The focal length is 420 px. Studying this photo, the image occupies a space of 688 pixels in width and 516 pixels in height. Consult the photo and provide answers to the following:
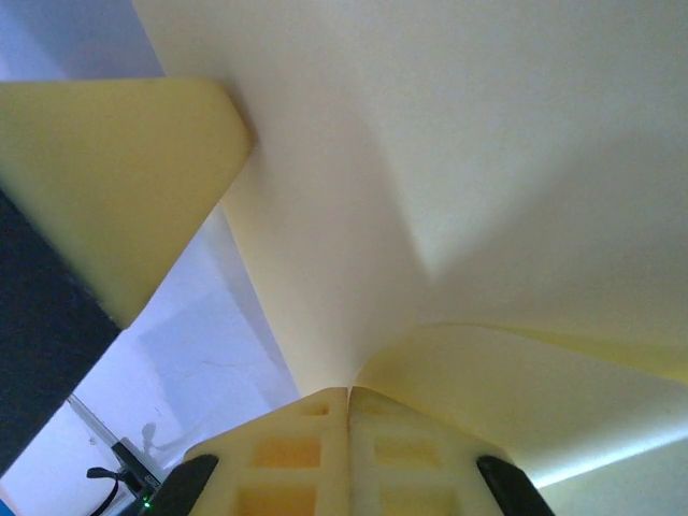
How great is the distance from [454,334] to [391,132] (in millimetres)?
35

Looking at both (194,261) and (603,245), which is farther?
(194,261)

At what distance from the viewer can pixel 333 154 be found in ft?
0.23

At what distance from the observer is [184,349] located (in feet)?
0.56

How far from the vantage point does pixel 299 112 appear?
0.229ft

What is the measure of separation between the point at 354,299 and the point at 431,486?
3.7 cm

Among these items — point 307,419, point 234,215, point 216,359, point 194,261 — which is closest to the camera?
point 307,419

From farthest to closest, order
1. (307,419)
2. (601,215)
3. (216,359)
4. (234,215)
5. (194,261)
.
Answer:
(216,359) > (194,261) > (234,215) > (307,419) > (601,215)

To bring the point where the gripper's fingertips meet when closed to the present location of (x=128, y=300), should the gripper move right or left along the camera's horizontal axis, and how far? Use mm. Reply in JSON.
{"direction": "left", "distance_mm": 32}

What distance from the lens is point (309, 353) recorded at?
0.10m

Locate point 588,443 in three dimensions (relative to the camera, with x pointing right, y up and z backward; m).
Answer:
(0.038, -0.028, -0.064)

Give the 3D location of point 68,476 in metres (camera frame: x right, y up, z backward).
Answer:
(-0.409, -0.327, -0.624)

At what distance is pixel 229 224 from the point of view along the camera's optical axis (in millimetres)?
101

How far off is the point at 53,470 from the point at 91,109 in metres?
0.76

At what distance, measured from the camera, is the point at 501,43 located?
4.6cm

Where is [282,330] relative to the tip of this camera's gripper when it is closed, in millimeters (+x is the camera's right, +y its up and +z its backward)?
(-17, 15, -15)

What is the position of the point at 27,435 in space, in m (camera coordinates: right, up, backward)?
(-0.047, -0.026, -0.062)

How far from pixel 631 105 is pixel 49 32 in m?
0.14

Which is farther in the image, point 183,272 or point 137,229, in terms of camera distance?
point 183,272

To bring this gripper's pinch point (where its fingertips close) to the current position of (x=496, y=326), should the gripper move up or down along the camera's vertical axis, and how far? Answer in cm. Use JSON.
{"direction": "up", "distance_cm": 2.3}

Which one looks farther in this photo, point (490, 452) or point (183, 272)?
point (183, 272)

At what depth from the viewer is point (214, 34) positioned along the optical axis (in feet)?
0.24

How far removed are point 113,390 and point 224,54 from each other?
13.25 inches

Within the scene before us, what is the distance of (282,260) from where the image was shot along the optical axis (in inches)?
3.69

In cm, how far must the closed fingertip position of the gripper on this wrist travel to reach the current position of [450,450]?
3.3

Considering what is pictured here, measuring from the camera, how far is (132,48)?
92 mm

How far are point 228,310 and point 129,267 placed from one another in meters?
0.07
